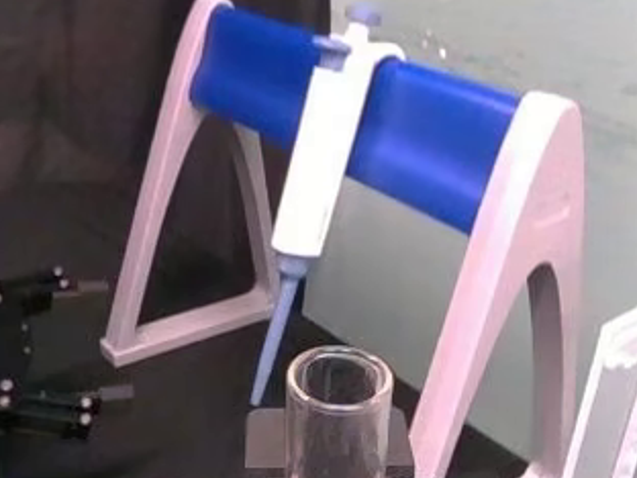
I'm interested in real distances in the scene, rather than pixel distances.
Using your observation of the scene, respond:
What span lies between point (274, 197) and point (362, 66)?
598 mm

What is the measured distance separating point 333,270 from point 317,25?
0.349 metres

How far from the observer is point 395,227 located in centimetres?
101.5

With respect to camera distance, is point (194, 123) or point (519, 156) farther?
point (194, 123)

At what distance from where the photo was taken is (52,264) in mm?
748

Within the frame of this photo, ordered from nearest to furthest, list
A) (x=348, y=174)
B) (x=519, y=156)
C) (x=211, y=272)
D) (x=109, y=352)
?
(x=519, y=156) < (x=348, y=174) < (x=109, y=352) < (x=211, y=272)

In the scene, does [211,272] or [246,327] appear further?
[211,272]

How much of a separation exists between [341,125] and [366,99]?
0.025 metres

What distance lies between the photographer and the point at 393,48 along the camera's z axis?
43.2cm

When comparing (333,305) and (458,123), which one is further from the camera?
(333,305)

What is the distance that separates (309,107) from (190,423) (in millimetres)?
260

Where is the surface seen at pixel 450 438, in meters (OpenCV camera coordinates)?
(0.063, 0.095, 0.401)

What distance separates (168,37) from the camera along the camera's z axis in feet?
2.889

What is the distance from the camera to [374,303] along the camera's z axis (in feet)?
3.555

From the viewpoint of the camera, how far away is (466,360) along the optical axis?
387 mm

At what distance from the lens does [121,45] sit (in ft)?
2.842

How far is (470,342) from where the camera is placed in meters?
0.384

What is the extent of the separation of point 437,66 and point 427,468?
0.584 metres

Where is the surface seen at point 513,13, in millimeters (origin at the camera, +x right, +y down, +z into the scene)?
(196, -228, 810)

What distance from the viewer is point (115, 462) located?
0.524m

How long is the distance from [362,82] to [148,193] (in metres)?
0.223

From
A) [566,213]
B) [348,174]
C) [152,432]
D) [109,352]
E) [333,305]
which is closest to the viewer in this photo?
[566,213]

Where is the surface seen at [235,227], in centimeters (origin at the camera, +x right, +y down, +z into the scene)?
(-10.7, -1.5, 103.6)
